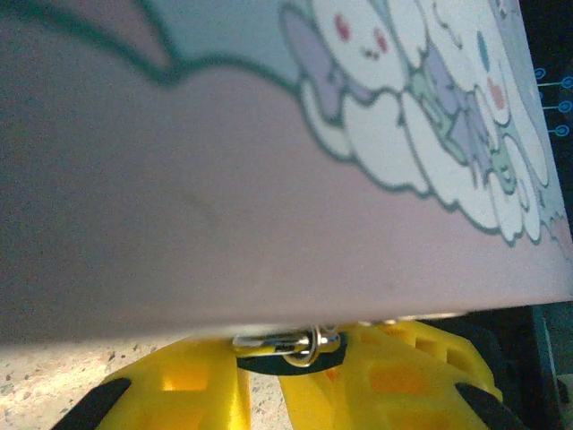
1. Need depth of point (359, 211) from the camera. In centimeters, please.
roughly 4.1 centimeters
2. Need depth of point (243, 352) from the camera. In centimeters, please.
roughly 7.2 centimeters
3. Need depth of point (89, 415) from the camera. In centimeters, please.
roughly 5.3 centimeters
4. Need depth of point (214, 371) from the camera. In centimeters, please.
roughly 6.8 centimeters
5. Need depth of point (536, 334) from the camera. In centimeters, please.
roughly 12.8 centimeters
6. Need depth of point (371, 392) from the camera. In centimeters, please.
roughly 6.1 centimeters
